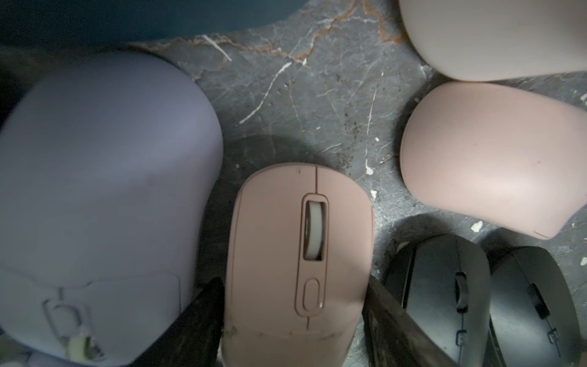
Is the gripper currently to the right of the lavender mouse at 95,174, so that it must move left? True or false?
true
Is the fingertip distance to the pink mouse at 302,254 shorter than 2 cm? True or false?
false
